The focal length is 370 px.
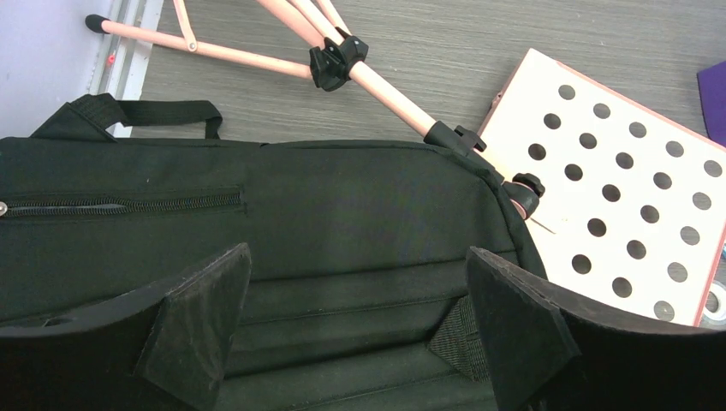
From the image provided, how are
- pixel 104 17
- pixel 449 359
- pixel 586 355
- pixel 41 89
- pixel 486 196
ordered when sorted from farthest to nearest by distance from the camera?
pixel 104 17, pixel 41 89, pixel 486 196, pixel 449 359, pixel 586 355

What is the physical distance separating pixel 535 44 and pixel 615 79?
115 mm

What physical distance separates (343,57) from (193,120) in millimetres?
183

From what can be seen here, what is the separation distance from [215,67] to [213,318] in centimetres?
38.7

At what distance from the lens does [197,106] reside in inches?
15.74

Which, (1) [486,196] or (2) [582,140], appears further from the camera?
(2) [582,140]

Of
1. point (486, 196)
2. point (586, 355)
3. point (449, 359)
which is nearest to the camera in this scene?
point (586, 355)

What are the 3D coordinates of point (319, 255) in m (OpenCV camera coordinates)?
(-0.030, 0.034, 0.255)

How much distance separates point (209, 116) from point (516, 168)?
1.092 ft

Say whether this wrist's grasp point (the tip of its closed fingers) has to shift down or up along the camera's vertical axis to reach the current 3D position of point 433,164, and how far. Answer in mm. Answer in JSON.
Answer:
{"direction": "up", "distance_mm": 49}

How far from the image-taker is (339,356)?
24.4cm

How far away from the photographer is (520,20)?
0.485 meters

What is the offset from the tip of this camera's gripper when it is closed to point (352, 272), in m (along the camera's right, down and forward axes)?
(-0.004, 0.027, 0.107)

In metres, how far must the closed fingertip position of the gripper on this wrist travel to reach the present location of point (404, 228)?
0.120

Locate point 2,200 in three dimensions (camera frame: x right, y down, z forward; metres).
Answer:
(-0.235, -0.004, 0.238)

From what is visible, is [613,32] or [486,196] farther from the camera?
[613,32]

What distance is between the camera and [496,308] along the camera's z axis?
0.113 meters

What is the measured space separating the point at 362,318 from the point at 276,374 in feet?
0.210

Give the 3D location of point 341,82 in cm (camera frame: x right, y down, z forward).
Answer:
(-2.2, -12.2, 36.5)

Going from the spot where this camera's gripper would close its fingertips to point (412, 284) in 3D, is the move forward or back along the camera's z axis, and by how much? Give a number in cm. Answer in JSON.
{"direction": "forward", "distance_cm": 10.4}

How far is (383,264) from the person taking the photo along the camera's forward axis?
0.258m

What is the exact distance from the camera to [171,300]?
0.291 feet

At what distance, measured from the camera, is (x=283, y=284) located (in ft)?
0.810

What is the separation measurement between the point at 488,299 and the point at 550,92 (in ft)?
1.215

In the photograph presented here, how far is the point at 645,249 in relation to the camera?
36.6 centimetres

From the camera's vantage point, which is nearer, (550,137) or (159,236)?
(159,236)

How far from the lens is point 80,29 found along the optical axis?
42.2 cm
